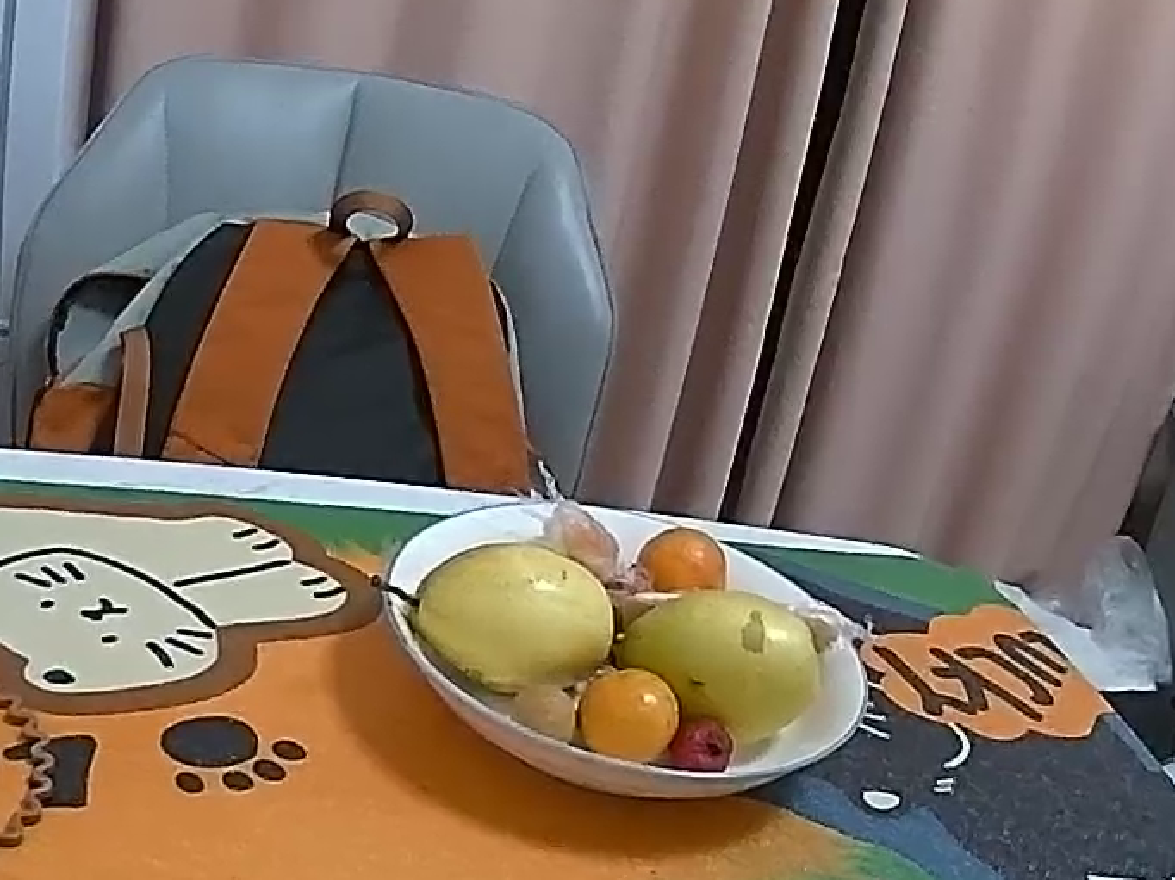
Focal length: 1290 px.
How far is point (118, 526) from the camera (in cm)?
60.9
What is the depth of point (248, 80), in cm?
101.1
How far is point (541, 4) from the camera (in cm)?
154.0
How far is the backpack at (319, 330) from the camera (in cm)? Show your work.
True size: about 34.5 cm
Opposite edges: (58, 305), (514, 349)
Size in the image = sqrt((514 - 58)^2 + (349 - 305)^2) = 458 px
Depth = focal length * true size / size in the image = 1290 * 34.5 / 458 = 97.2 cm
